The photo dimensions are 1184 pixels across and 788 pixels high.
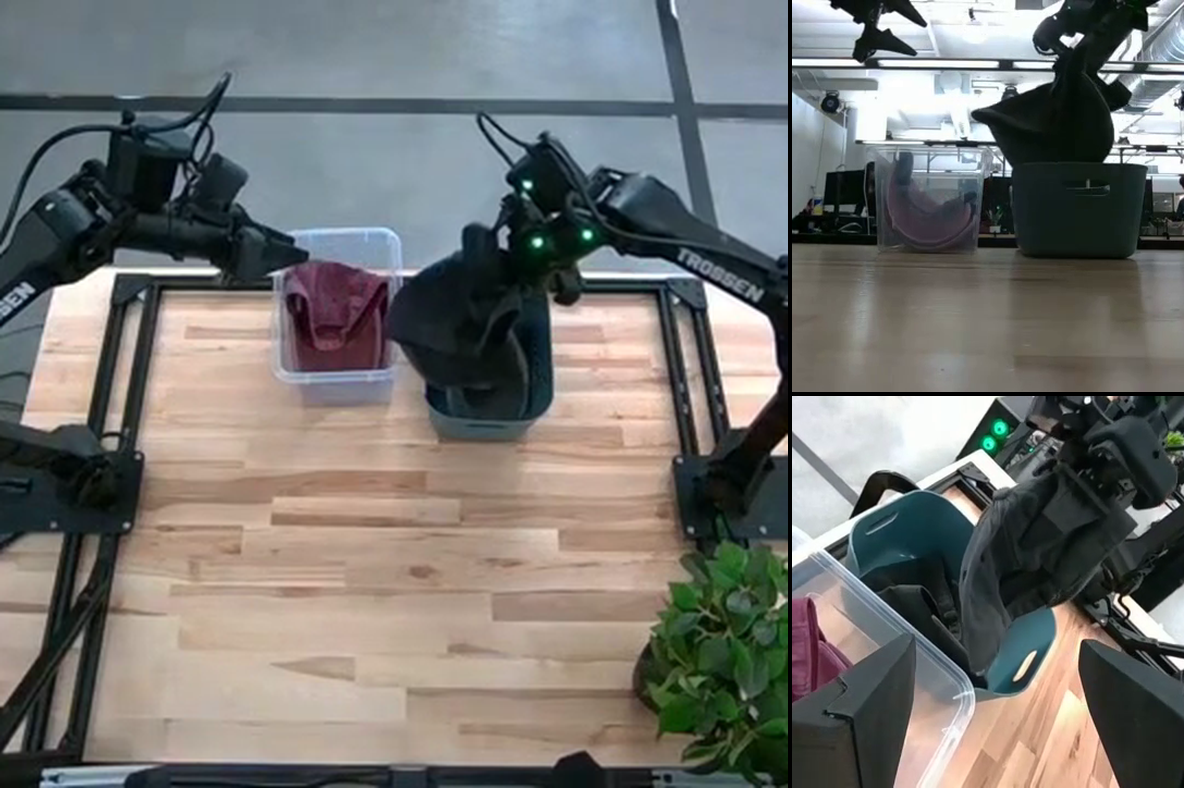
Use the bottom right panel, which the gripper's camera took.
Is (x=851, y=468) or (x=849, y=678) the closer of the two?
(x=849, y=678)

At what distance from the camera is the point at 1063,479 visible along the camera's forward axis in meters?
0.303

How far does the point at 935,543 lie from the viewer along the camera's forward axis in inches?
21.16

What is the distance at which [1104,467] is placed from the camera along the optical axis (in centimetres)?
27.6

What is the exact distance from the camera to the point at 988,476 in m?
0.815

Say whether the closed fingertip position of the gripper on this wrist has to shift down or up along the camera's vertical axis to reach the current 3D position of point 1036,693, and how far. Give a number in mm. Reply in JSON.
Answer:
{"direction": "down", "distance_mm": 147}

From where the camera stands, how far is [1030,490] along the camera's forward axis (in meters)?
0.308

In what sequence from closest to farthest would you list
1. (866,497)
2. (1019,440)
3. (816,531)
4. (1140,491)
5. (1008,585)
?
1. (1140,491)
2. (1008,585)
3. (866,497)
4. (816,531)
5. (1019,440)

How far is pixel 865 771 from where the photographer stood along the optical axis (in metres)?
0.065

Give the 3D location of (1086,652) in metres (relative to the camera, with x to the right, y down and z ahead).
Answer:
(0.028, 0.017, 0.102)

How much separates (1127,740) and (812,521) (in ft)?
5.434

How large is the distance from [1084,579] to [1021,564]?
0.213 ft

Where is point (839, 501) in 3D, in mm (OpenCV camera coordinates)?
(-697, -421, 1633)

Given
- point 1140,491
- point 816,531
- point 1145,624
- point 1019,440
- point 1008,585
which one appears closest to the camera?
point 1140,491

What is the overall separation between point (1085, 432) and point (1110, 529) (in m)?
0.085

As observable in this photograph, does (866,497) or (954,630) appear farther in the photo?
(866,497)

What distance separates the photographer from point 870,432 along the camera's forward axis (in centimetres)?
201.7

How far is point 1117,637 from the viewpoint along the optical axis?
2.543 feet

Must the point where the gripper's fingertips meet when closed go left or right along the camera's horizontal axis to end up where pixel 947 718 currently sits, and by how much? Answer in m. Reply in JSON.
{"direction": "left", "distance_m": 0.046}

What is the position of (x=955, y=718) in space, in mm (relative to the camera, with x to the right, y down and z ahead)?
(-29, 113, 315)

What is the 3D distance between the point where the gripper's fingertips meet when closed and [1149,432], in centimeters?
21.3

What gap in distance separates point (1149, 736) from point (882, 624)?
0.952ft

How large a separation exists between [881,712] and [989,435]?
2.120 meters

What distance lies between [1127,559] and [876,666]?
64.6cm

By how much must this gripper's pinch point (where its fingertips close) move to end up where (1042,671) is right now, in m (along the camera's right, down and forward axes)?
(0.086, 0.119, 0.502)

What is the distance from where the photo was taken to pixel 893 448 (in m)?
2.050
